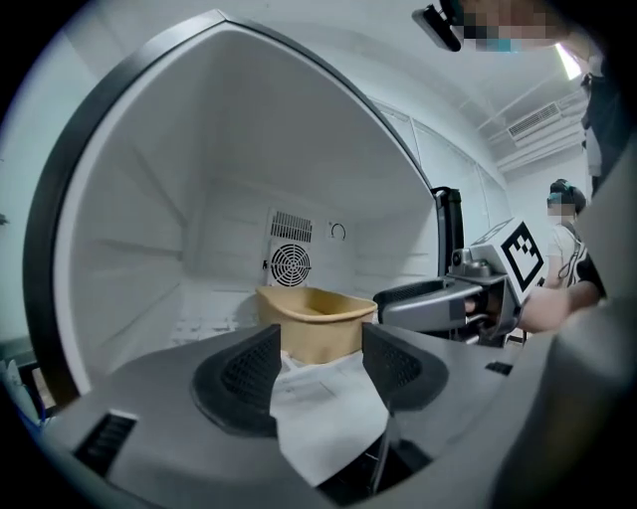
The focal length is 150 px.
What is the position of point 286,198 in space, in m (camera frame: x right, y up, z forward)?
(-0.067, 0.108, 0.278)

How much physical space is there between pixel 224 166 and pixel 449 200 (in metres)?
0.40

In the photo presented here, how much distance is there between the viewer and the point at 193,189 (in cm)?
14.0

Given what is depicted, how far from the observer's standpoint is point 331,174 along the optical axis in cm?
20.4

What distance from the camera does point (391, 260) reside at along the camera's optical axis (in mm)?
306

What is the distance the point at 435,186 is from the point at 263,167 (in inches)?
49.07

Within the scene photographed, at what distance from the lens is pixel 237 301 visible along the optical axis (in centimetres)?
22.4

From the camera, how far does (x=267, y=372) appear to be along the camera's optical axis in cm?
6.9

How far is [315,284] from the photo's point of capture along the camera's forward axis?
0.32 metres

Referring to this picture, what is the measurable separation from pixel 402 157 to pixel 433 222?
0.515 ft

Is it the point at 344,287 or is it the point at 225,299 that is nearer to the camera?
the point at 225,299

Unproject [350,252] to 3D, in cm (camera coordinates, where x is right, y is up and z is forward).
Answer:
(7.9, 0.4, 39.0)

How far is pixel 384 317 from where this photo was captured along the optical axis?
0.399 ft

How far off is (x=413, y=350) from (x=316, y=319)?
0.252 feet

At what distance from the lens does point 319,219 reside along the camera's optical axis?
33.4 cm

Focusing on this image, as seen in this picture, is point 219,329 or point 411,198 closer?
point 219,329

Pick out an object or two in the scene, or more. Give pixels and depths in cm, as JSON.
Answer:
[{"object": "tan open container", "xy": [315, 321], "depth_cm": 11.1}]

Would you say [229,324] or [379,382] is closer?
[379,382]
